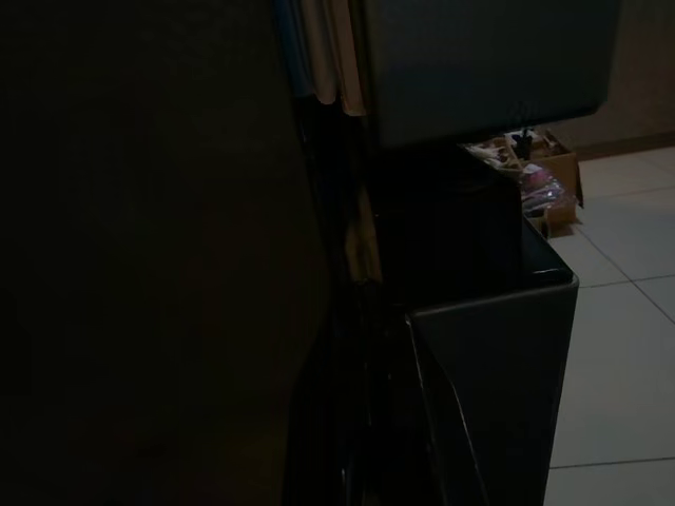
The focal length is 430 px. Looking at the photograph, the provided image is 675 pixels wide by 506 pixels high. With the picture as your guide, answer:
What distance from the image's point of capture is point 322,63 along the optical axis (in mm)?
69

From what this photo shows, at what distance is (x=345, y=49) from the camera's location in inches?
2.67

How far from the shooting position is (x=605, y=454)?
870mm

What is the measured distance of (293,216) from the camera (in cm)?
9.3

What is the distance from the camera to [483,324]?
0.361 ft

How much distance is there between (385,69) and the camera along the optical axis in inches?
2.70

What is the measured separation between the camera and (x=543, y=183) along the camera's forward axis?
1.04 metres

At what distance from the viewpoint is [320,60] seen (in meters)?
0.07
